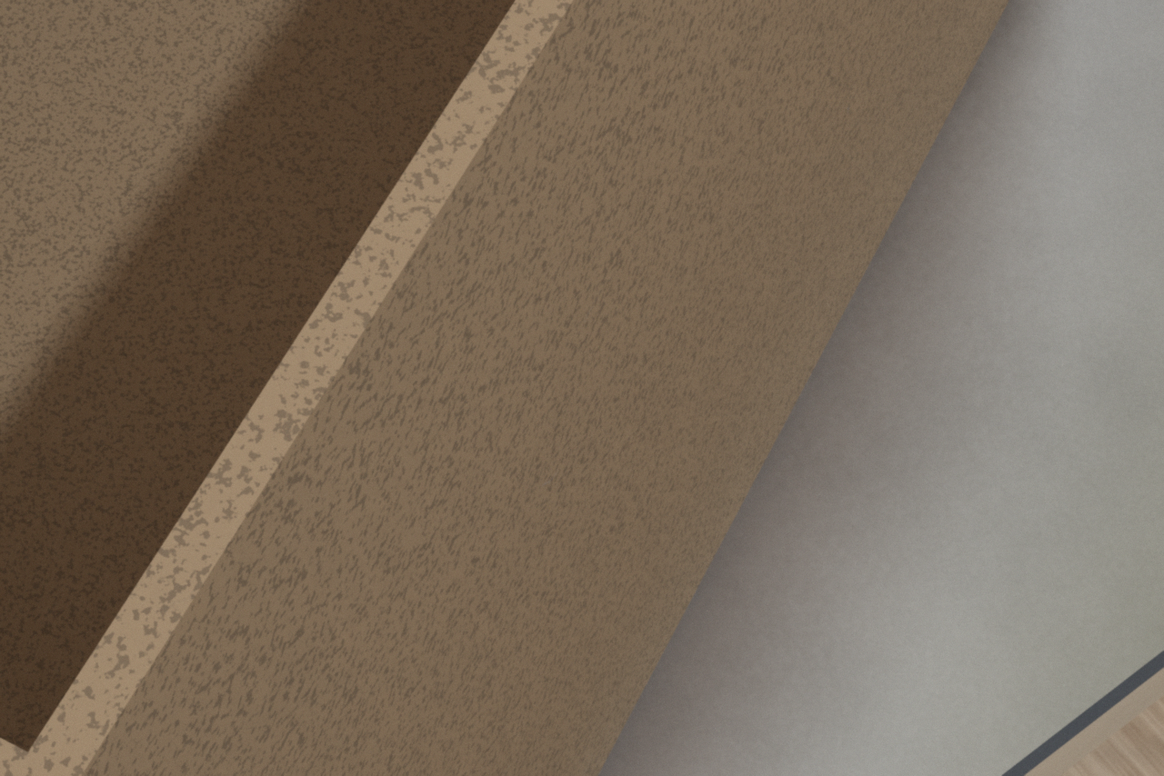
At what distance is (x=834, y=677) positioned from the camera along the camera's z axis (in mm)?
403

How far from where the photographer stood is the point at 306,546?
0.193 m

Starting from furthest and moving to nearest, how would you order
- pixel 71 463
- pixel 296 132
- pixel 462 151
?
1. pixel 296 132
2. pixel 71 463
3. pixel 462 151

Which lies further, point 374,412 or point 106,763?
point 374,412

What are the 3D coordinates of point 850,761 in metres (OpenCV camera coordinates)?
(0.045, 0.062, 0.396)

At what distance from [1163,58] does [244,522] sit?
32.5 centimetres

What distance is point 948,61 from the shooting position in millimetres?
425

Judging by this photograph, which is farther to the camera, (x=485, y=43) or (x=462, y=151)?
(x=485, y=43)

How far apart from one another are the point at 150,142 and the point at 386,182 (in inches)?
1.79

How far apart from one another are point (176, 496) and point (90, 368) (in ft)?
0.100

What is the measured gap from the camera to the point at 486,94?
193 millimetres

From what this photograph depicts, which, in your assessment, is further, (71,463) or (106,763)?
(71,463)

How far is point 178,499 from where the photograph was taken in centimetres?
41.5

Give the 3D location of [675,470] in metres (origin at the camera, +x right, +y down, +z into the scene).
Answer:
(0.013, 0.012, 0.340)

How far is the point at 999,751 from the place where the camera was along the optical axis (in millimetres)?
397

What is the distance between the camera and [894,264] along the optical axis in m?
0.440

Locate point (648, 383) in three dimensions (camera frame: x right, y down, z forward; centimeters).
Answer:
(0.8, -0.1, 29.5)

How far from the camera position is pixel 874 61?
350mm

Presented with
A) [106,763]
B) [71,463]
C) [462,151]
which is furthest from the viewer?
[71,463]

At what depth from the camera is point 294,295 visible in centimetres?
43.4

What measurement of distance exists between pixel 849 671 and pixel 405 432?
0.212m

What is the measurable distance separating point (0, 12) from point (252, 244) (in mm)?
74

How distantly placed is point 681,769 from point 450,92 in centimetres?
13.9
